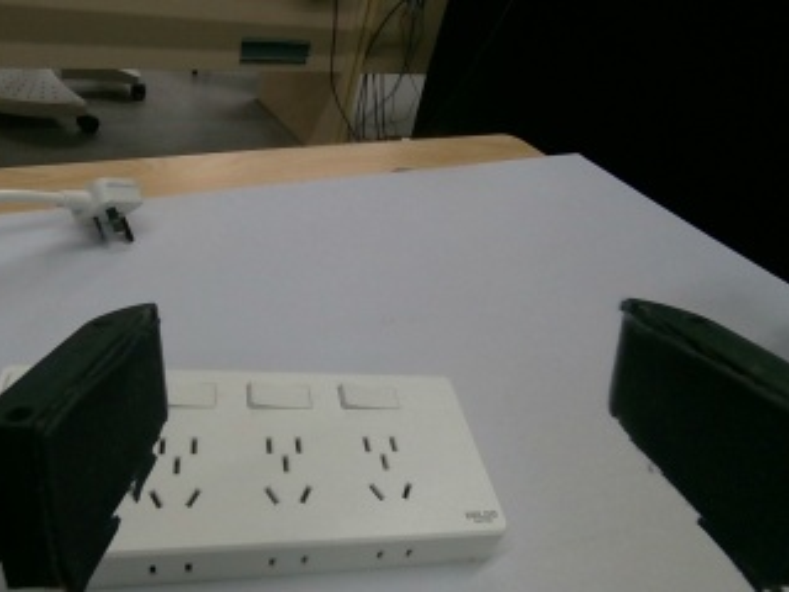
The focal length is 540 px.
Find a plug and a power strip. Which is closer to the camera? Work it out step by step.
Plug: pixel (109, 198), depth ≈ 32.6 cm
Power strip: pixel (316, 474), depth ≈ 22.4 cm
Compare the depths: 22.4 < 32.6
Closer to the camera: power strip
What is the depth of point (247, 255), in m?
0.367
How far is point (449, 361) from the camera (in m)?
0.330
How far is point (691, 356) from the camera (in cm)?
7.8
